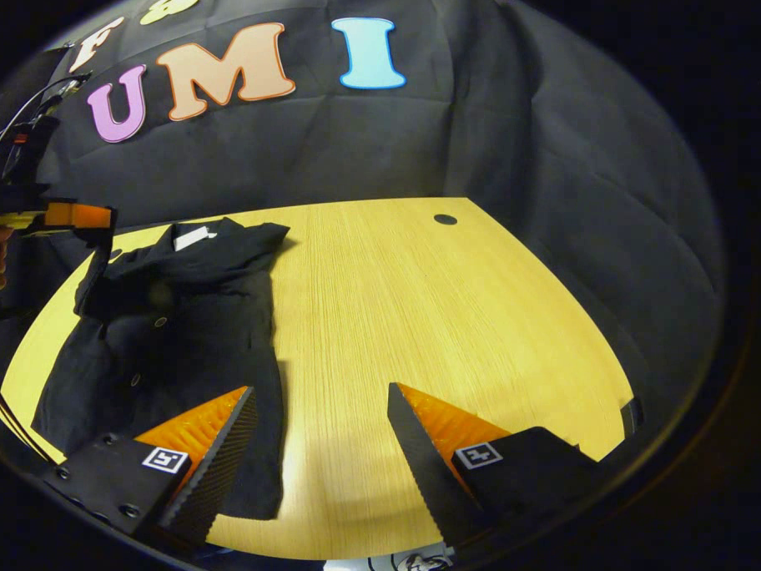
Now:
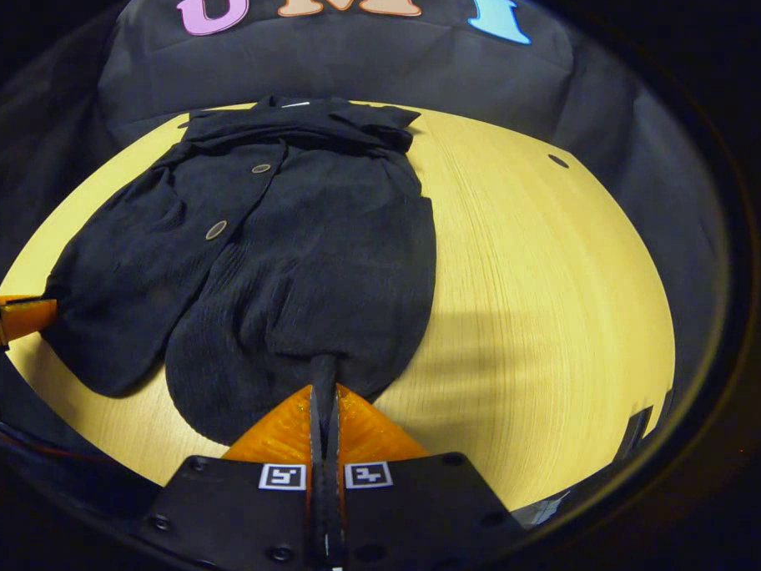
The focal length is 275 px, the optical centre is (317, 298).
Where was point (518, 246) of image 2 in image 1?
[362, 353]
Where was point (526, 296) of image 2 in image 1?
[361, 401]
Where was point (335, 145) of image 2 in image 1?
[210, 289]
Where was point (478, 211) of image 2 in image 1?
[327, 327]
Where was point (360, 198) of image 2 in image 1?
[224, 343]
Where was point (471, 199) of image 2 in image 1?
[323, 316]
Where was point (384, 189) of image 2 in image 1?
[243, 330]
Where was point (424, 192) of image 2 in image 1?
[280, 321]
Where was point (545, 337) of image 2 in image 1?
[381, 433]
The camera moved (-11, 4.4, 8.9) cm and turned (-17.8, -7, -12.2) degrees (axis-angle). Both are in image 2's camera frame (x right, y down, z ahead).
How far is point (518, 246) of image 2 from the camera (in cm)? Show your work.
Same point in image 1: (362, 353)
Lens distortion: too large to triangulate
Depth by eye: about 20.5 cm
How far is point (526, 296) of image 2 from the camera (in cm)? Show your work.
Same point in image 1: (361, 401)
Lens distortion: too large to triangulate
Depth by eye: about 17.5 cm
